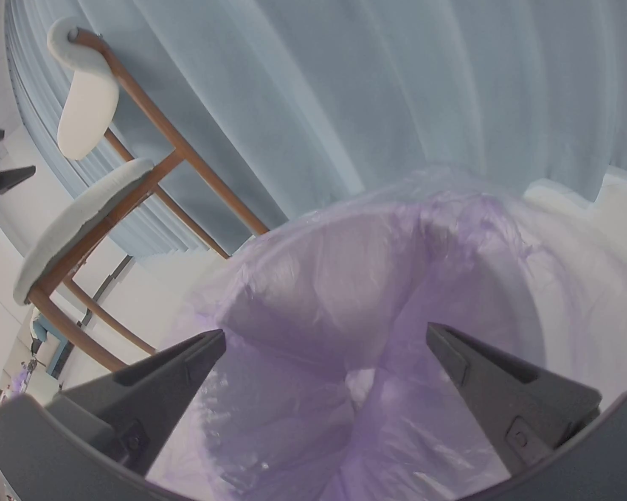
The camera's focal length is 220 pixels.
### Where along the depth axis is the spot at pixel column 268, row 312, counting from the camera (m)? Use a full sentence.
From the viewpoint of this photo, the spot at pixel column 268, row 312 is 0.200 metres away.

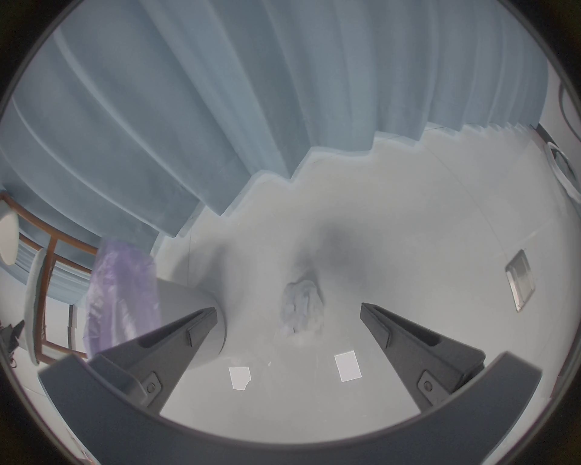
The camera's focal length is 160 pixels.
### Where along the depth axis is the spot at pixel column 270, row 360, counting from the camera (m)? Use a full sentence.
From the viewpoint of this photo, the spot at pixel column 270, row 360 is 0.250 metres away.

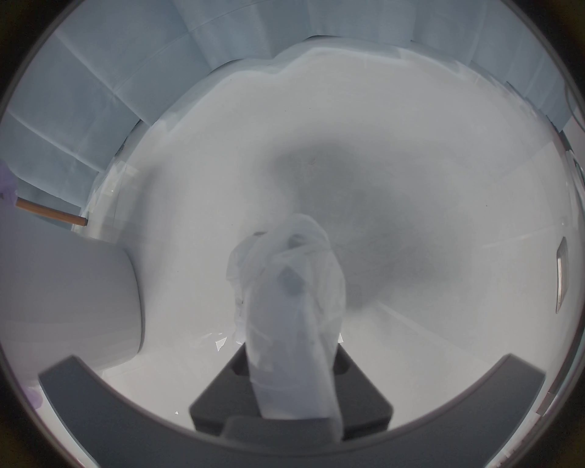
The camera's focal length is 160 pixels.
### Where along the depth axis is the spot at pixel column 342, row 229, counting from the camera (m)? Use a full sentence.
From the viewpoint of this photo, the spot at pixel column 342, row 229 is 0.120 metres away.

